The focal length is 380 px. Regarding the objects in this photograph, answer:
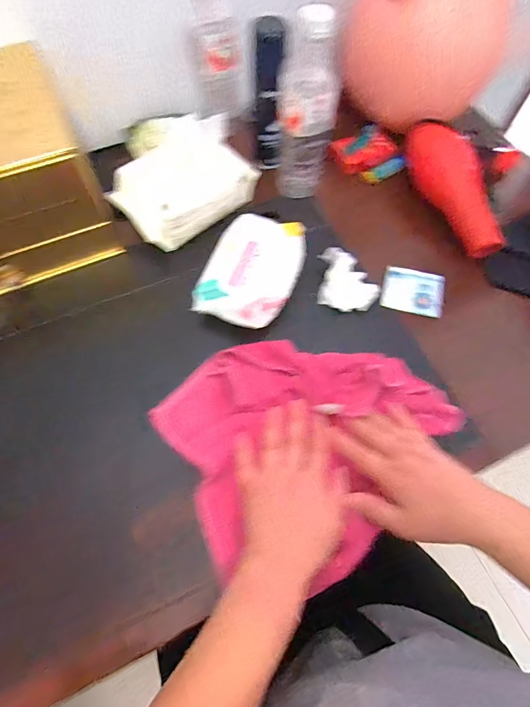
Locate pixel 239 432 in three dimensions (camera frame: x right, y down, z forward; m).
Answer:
(-0.029, 0.087, 0.416)

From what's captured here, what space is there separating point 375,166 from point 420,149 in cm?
6.8

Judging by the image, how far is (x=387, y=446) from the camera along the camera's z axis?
1.291 feet

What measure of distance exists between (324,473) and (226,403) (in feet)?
0.436

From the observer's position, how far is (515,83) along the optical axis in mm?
1034

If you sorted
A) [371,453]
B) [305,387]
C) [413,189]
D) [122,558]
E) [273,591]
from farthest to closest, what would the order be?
[122,558]
[413,189]
[305,387]
[371,453]
[273,591]

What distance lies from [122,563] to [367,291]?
24.94 inches

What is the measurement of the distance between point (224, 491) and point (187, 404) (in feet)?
0.347

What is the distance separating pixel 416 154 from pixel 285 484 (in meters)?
0.517

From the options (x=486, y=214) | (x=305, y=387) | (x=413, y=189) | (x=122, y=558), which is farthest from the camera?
(x=122, y=558)

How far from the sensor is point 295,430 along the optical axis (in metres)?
0.419

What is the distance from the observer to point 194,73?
59.0cm

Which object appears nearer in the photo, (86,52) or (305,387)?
(305,387)

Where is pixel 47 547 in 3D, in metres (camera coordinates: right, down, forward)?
(-0.347, 0.310, 0.600)

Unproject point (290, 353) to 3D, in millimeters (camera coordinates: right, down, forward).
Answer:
(31, 0, 466)

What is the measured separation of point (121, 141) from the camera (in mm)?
617

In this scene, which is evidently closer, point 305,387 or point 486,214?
point 305,387

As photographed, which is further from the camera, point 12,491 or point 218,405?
point 12,491

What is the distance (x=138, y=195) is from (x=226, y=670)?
529 millimetres

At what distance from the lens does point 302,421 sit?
0.424 m

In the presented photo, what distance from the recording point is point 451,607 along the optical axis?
563 millimetres

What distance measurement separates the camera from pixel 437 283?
0.528 m

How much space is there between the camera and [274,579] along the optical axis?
348mm
